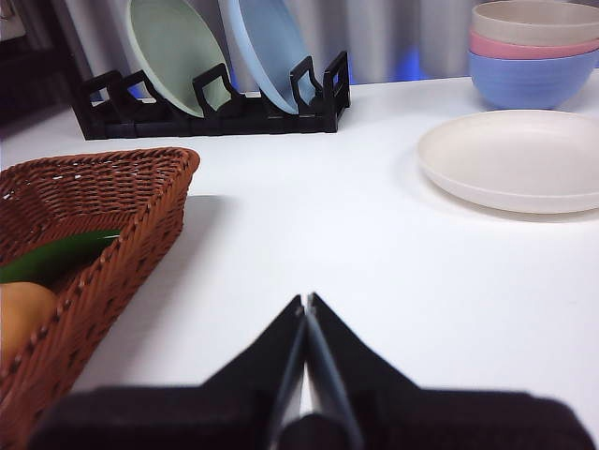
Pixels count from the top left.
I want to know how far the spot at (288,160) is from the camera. 19.9 in
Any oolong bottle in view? No
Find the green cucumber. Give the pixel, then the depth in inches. (58,255), 12.5 in
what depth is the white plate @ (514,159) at 16.5 in
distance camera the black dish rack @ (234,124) 23.7 in
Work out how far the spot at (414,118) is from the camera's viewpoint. 22.6 in
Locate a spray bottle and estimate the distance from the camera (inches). No spray bottle in view, so I can't say.
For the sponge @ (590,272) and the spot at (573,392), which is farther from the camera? I'd need a view that shows the sponge, and this one doesn't.
